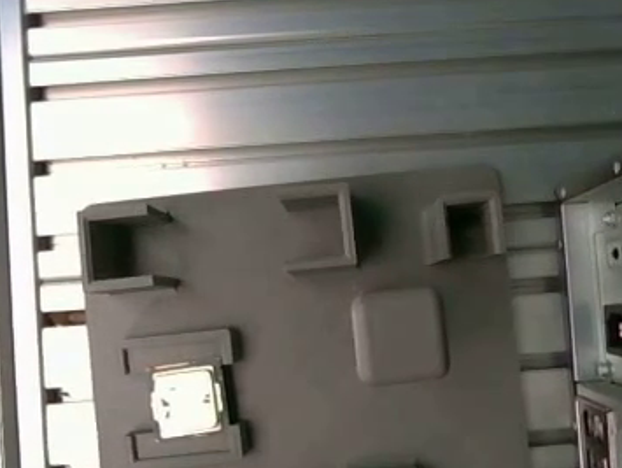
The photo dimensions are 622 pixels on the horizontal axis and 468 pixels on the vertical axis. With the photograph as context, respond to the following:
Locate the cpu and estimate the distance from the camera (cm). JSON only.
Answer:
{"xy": [186, 400], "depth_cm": 34.2}

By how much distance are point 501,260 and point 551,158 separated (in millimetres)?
61

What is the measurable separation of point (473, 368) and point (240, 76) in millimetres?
196

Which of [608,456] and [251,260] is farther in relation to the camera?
[251,260]

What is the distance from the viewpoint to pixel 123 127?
1.235ft

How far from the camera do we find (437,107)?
367mm

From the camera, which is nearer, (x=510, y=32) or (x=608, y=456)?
(x=608, y=456)

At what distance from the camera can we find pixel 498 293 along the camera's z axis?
35.1 cm

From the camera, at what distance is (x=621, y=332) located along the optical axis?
1.034 feet

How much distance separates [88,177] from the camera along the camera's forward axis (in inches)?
14.80

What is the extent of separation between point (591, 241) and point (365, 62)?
151mm

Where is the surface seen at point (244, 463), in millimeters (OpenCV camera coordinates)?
(-34, 117, 351)

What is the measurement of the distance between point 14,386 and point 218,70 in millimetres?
198

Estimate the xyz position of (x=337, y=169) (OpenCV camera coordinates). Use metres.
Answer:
(0.014, -0.034, 0.368)

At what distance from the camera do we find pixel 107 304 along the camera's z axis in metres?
0.363

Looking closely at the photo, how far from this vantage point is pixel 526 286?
356 mm

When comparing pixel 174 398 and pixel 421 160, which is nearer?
pixel 174 398

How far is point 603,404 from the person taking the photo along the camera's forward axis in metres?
0.303
